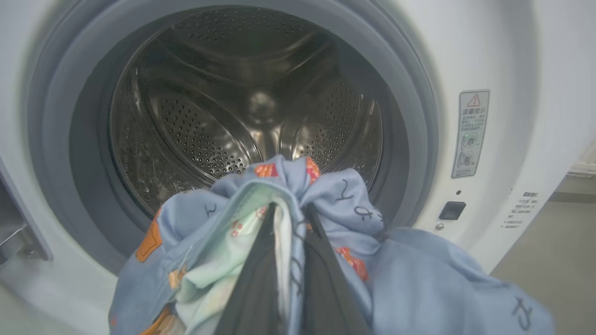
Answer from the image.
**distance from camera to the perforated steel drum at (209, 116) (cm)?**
45.9 centimeters

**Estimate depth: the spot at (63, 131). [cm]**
13.9 centimeters

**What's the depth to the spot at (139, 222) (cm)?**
23.4 centimeters

